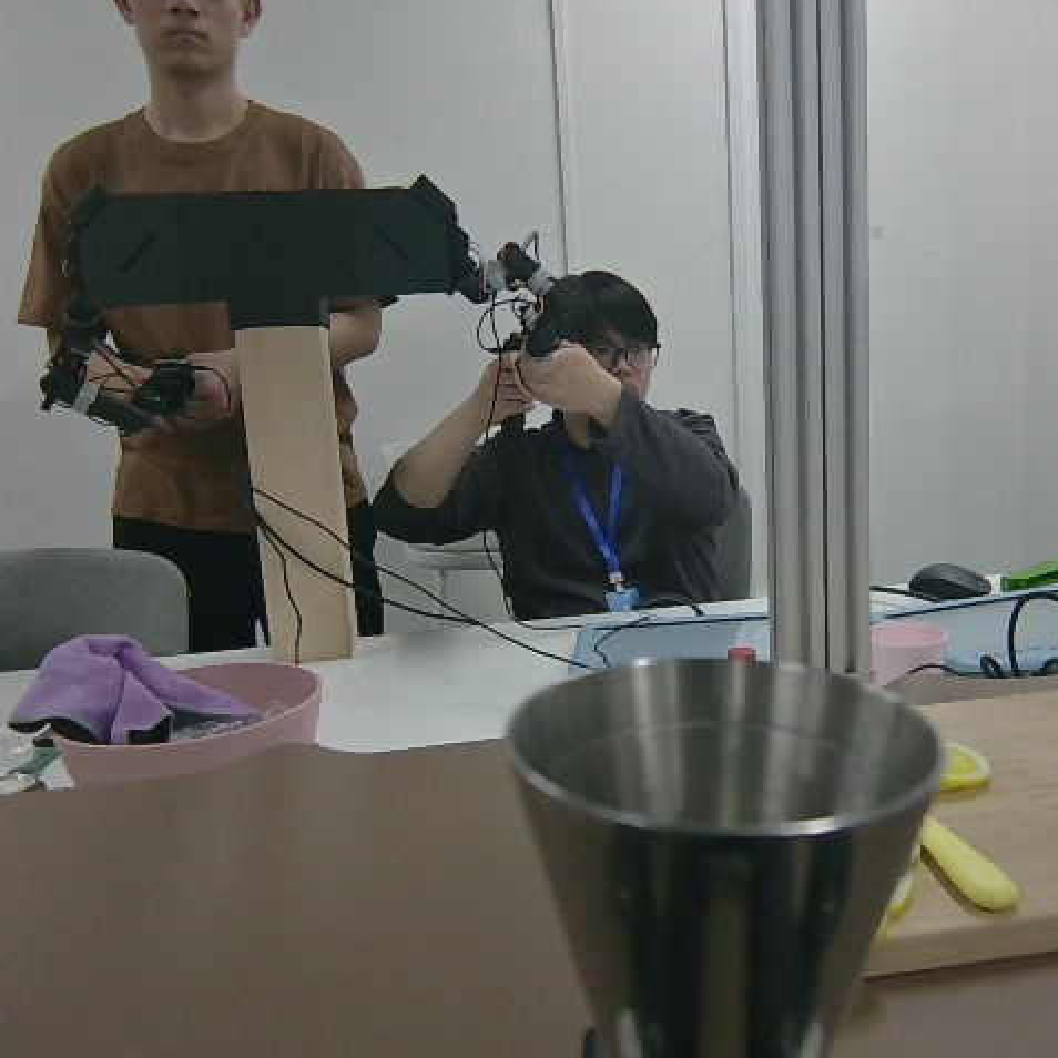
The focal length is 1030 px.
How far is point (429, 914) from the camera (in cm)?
46.7
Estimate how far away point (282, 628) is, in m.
1.213
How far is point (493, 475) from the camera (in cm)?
162.0
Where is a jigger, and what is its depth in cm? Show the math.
Position in the image: (682, 863)
Endpoints: (542, 858), (908, 858)
Span in pixels = 908 - 542 = 366 px
Actual span: about 6.7 cm
Distance = focal length * actual span / span in pixels = 1030 * 6.7 / 366 = 18.9 cm
